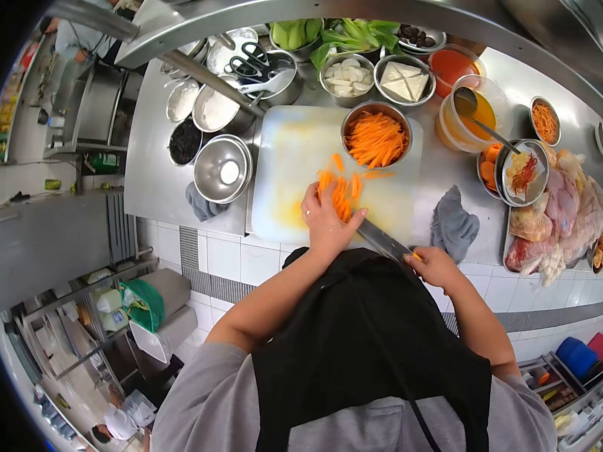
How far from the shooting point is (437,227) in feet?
1.595

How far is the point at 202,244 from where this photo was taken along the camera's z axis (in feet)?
5.550

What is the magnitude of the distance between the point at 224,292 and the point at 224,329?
4.902 feet

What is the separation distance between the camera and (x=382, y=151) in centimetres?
41.0

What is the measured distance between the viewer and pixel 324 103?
1.755 ft

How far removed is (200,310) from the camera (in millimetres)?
1800

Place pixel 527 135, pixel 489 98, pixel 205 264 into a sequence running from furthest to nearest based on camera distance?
pixel 205 264, pixel 527 135, pixel 489 98

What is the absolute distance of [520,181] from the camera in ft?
1.144

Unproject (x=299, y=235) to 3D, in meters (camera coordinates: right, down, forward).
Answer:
(-0.006, 0.024, 0.584)

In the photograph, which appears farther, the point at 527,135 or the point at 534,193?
the point at 527,135

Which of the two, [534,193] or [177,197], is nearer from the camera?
[534,193]

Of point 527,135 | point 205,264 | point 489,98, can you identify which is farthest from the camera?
point 205,264

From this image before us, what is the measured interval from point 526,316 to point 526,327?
123mm

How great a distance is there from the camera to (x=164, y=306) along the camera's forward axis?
1.418 m

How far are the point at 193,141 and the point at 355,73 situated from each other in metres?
0.443

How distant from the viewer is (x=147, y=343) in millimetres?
1426

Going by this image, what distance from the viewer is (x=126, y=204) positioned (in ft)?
2.611

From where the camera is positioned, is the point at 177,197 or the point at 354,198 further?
the point at 177,197

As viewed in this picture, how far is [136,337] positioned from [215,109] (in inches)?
72.89

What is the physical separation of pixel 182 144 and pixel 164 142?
193 millimetres

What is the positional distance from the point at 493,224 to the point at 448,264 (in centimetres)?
21.7

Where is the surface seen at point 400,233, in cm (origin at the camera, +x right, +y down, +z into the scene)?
(23.3, 1.9, 51.4)

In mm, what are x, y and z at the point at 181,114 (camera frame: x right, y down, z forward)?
(-390, -342, 598)
